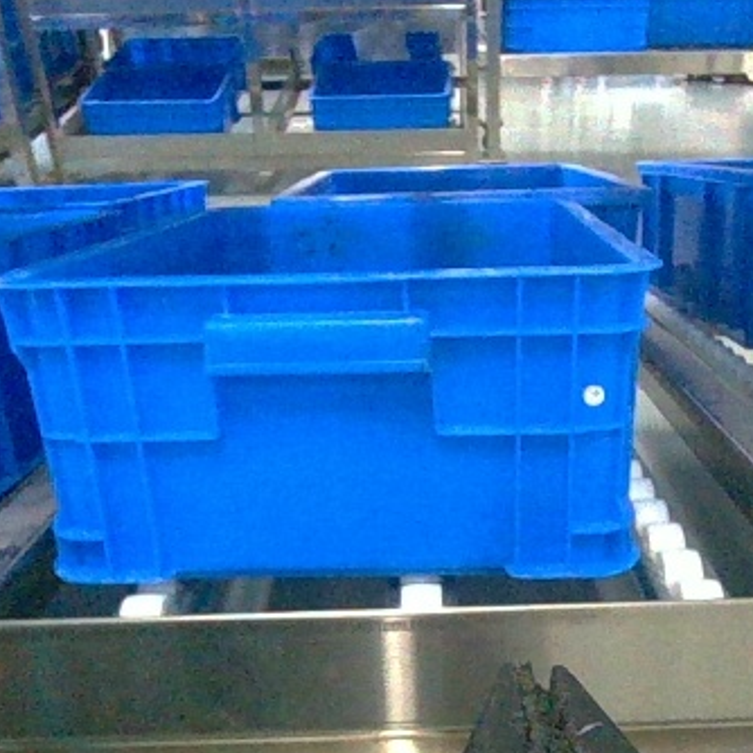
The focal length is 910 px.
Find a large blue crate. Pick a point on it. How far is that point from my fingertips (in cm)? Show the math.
Where the fingertips would meet: pixel (521, 697), depth: about 10.1 cm
Large blue crate: pixel (312, 386), depth: about 43.7 cm
Ahead = object depth - fingertip depth = 43.7 - 10.1 = 33.6 cm
Right of the fingertips: about -7.1 cm
Down from the fingertips: about -7.4 cm
Distance = sqrt(ahead^2 + right^2 + down^2) = sqrt(33.6^2 + (-7.1)^2 + (-7.4)^2) = 35.1 cm
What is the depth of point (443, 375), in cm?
43.3
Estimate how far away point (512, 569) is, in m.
0.474
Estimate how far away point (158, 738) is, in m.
0.439
